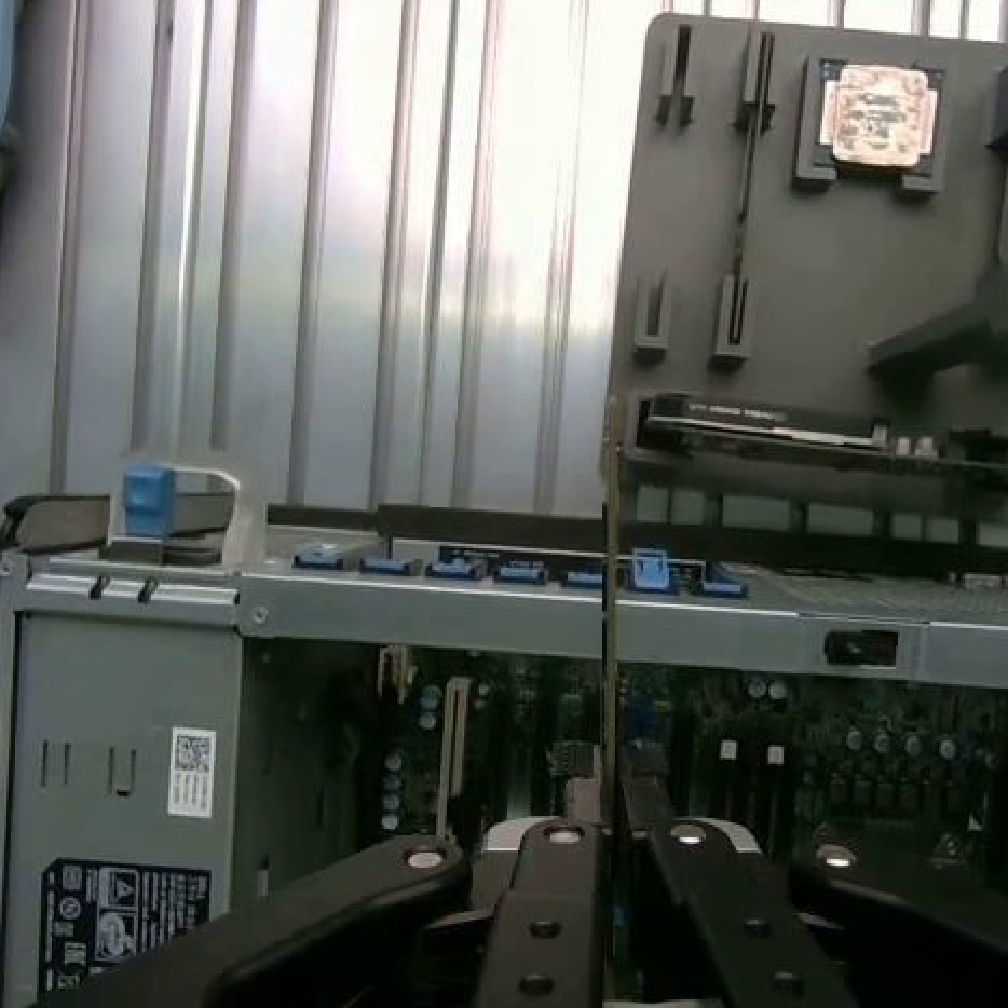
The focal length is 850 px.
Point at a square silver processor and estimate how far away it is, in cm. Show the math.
Pixel: (877, 106)
Endpoints: (823, 110), (934, 122)
Span in the image = sqrt((934 - 823)^2 + (122 - 110)^2) = 112 px
Actual span ≈ 5.0 cm
Distance from the camera = focal length * actual span / span in the image = 850 * 5.0 / 112 = 37.9 cm
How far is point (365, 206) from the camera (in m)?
0.403
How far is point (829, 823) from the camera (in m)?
0.379
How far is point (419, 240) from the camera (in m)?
0.402
